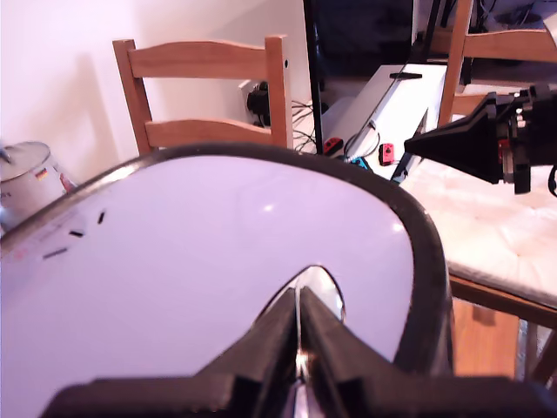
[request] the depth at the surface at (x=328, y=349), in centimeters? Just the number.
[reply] 8.9
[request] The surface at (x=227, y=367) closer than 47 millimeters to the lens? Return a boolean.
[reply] false
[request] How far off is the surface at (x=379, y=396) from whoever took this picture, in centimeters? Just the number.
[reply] 5.4
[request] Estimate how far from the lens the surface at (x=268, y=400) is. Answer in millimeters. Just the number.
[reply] 79
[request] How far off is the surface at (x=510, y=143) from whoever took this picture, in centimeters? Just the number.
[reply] 33.2
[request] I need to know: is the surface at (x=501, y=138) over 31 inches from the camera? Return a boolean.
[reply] false
